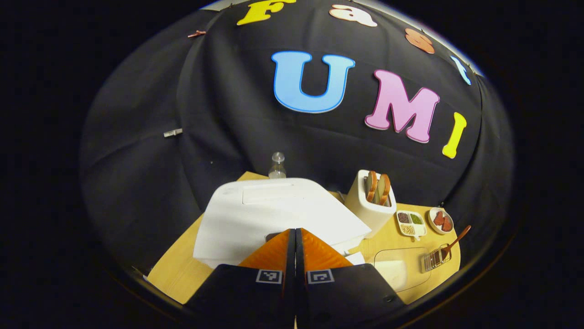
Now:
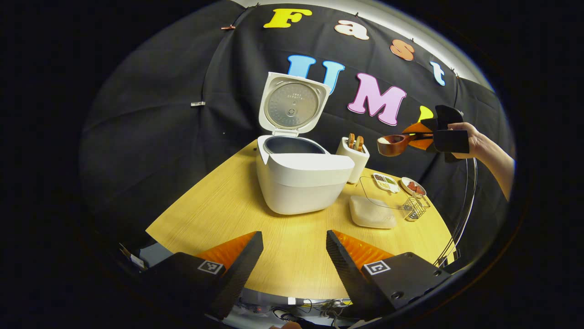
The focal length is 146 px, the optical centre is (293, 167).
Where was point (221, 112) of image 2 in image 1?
[203, 138]
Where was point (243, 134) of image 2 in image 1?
[232, 163]
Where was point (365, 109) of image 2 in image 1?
[389, 123]
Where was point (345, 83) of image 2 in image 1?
[358, 86]
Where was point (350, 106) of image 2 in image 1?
[369, 120]
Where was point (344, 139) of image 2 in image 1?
[361, 176]
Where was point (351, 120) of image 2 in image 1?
[371, 140]
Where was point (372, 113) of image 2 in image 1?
[398, 128]
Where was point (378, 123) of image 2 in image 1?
[406, 141]
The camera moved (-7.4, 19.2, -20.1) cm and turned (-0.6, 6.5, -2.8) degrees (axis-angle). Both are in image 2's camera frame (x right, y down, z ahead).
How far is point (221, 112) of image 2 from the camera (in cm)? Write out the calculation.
Match in image 1: (203, 138)
Lens distortion: too large to triangulate
Depth by eye ≈ 74.5 cm
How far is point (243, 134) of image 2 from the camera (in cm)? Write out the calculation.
Match in image 1: (232, 163)
Lens distortion: too large to triangulate
Depth by eye ≈ 84.1 cm
